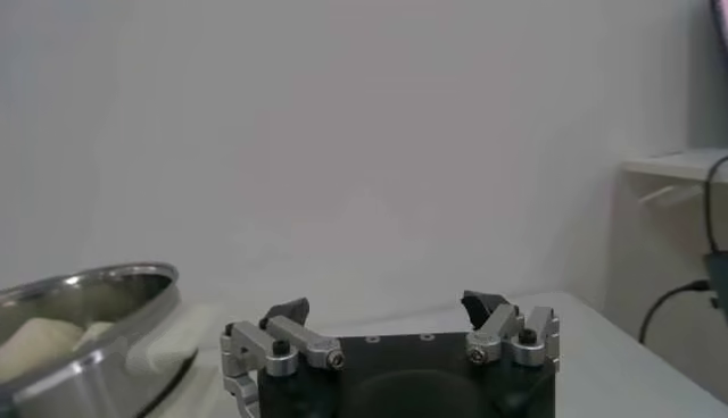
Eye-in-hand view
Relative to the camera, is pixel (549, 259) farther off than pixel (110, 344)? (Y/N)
Y
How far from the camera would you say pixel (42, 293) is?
42.6 cm.
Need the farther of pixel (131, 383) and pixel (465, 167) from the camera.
pixel (465, 167)
